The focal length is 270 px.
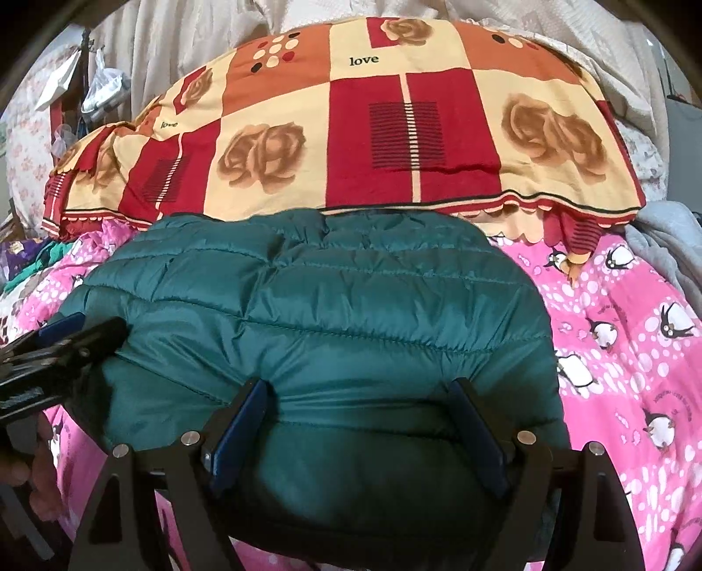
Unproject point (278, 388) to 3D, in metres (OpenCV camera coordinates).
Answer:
(-0.033, 0.034, 0.111)

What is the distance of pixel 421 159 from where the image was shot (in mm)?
366

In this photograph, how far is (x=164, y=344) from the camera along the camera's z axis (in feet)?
0.38

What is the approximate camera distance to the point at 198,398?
103 mm

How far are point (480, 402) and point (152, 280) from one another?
198mm

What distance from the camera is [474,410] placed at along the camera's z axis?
8.4 centimetres

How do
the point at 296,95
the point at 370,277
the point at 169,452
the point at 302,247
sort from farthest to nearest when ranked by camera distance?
the point at 296,95 → the point at 302,247 → the point at 370,277 → the point at 169,452

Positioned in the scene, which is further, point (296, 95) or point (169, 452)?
point (296, 95)

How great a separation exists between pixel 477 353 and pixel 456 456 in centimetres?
5.0

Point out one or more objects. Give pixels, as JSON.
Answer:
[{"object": "pink blanket", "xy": [614, 352]}]

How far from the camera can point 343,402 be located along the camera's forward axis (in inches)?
4.18

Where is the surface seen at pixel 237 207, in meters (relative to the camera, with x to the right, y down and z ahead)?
(-0.219, -0.194, 0.450)

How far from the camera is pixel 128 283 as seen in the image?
14.9cm

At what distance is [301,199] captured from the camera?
419 millimetres

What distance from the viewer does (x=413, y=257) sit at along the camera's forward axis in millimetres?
157

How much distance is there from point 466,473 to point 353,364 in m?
0.06

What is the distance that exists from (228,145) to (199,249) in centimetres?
45.3

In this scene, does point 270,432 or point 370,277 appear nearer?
point 270,432
